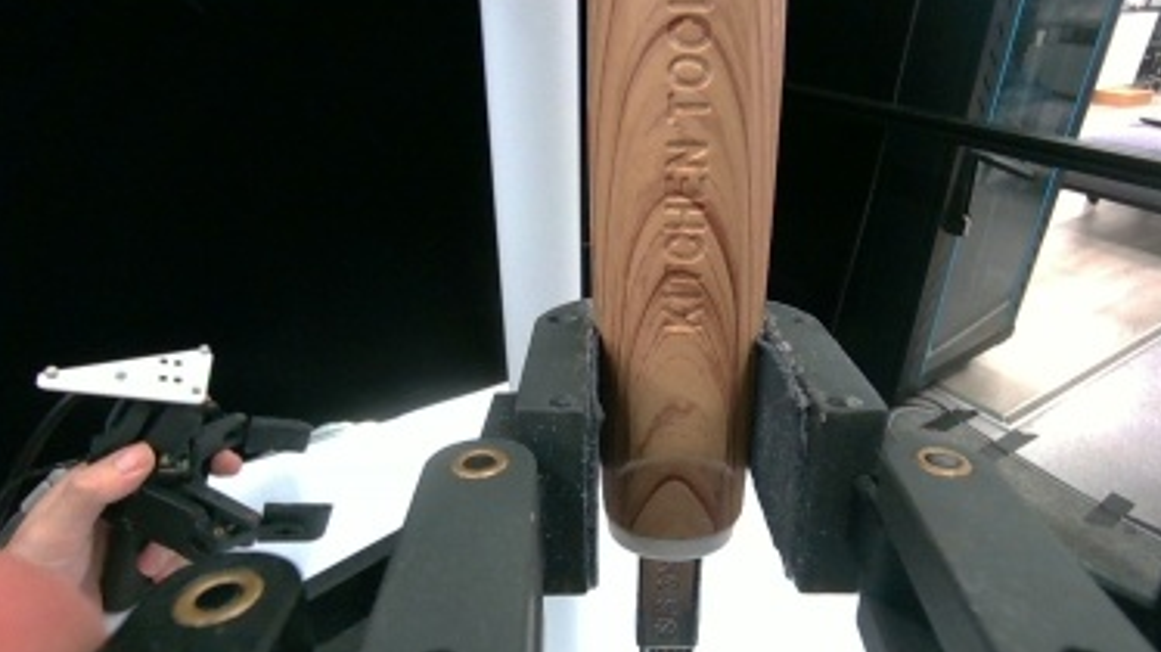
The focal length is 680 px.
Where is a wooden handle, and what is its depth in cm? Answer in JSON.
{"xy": [684, 20], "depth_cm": 8.0}
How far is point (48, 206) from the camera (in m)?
0.912
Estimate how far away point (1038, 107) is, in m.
1.610
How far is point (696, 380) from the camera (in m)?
0.093
